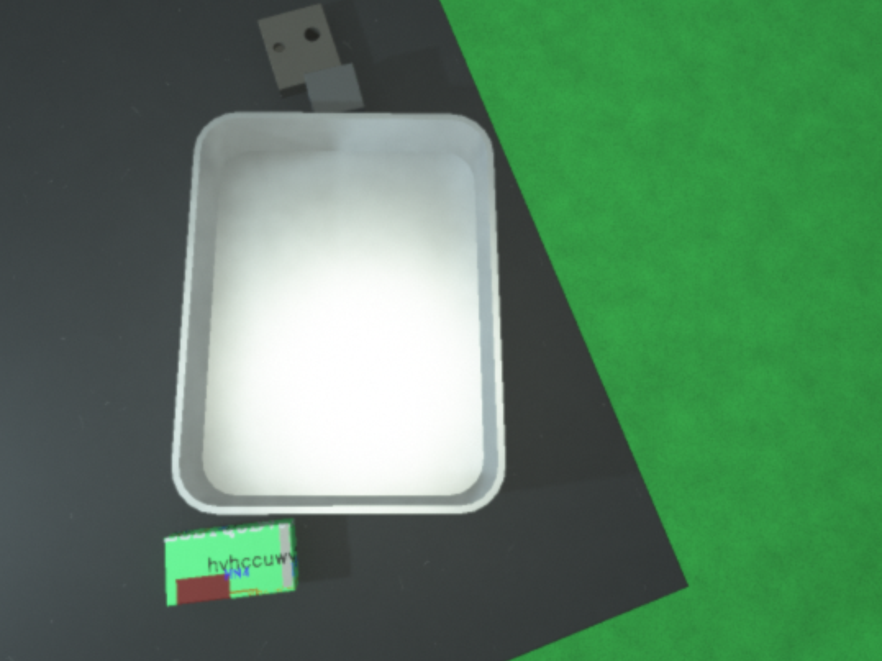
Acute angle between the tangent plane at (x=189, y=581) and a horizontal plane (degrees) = 0
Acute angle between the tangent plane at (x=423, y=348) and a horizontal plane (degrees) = 0
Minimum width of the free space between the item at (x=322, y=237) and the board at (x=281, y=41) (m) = 0.04
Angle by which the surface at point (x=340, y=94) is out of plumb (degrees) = 90
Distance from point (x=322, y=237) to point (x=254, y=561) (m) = 0.23
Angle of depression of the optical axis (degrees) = 80
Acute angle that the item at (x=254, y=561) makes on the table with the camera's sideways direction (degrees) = 7
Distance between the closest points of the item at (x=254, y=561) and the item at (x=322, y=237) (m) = 0.01
